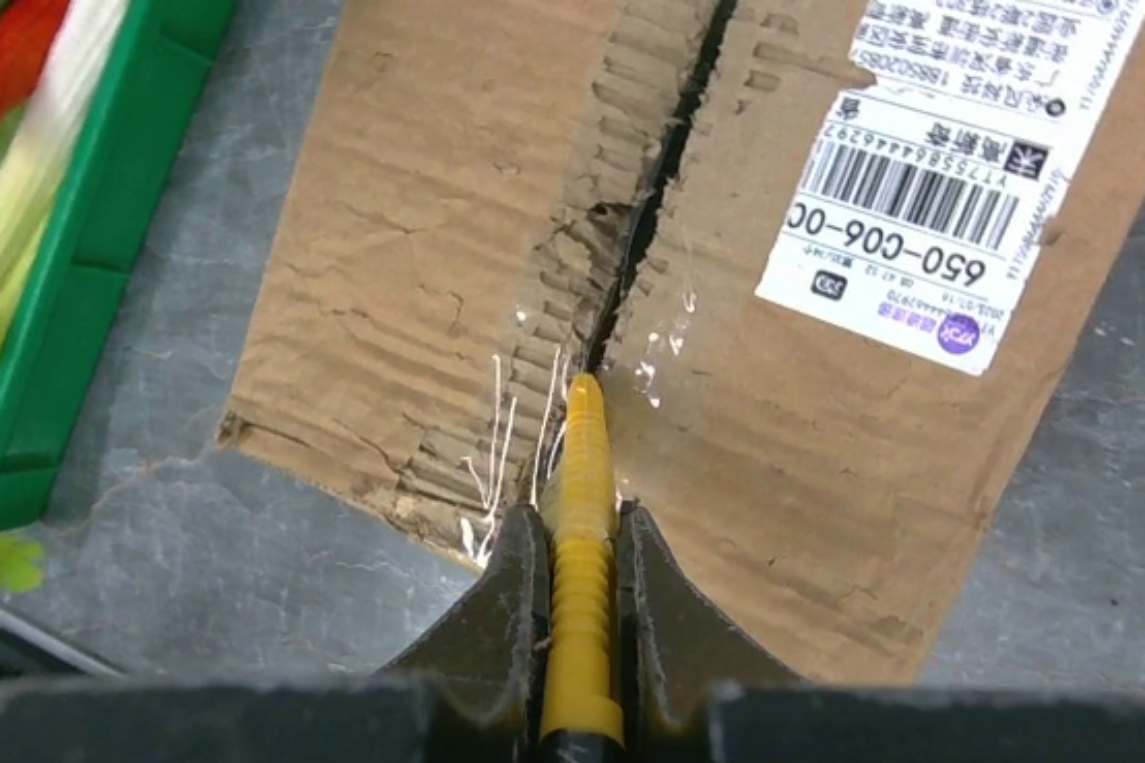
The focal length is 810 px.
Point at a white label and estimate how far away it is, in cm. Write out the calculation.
Location: (939, 172)
Endpoints: (876, 77), (1081, 157)
Size in the image = √((1081 − 876)² + (157 − 77)²) = 220 px
True size ≈ 4.4 cm
Distance from the camera = focal length × true size / size in the image = 810 × 4.4 / 220 = 16.2 cm
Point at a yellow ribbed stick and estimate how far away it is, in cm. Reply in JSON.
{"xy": [581, 704], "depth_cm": 8.9}
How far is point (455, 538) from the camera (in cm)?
19.6
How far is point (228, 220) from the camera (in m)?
0.436
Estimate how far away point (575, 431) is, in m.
0.157
